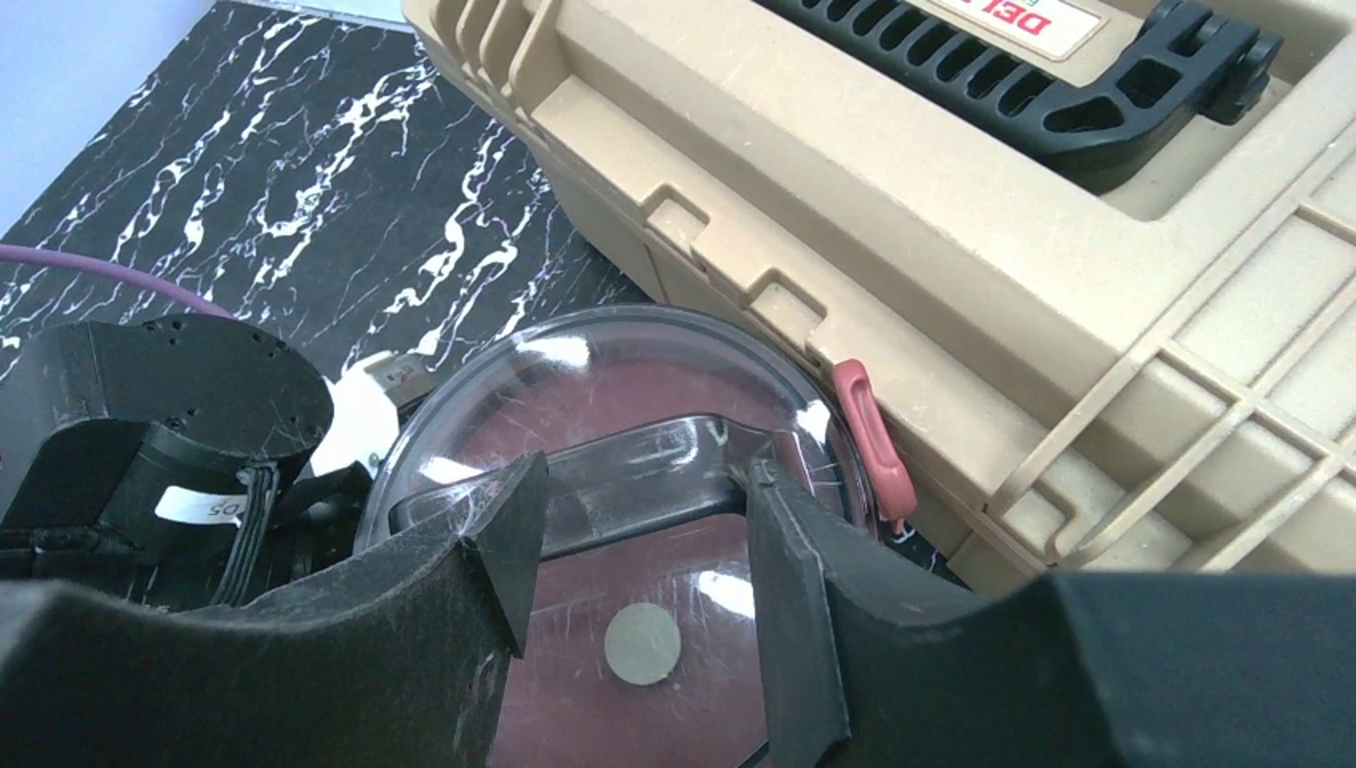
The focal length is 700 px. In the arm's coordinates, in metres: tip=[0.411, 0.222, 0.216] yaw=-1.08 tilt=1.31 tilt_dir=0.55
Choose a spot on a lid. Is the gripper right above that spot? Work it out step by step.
Lid: pixel (619, 368)
Spot straight below the gripper: (647, 479)
Offset right in the picture ≈ -0.015 m
Offset up in the picture ≈ 0.041 m
Picture right, in the arm's axes = (cos(yaw), sin(yaw)) = (cos(-1.08), sin(-1.08)) = (0.471, -0.882)
Picture up, in the arm's axes = (-sin(yaw), cos(yaw)) = (0.882, 0.471)
Move = offset right × picture right + offset up × picture up = -0.015 × (0.471, -0.882) + 0.041 × (0.882, 0.471) = (0.029, 0.033) m
Goal = tip + move = (0.411, 0.222) + (0.029, 0.033) = (0.440, 0.255) m
Length of the move = √(0.029² + 0.033²) = 0.044 m
Lined up (within 0.02 m)? 0.044 ≥ 0.02, so no
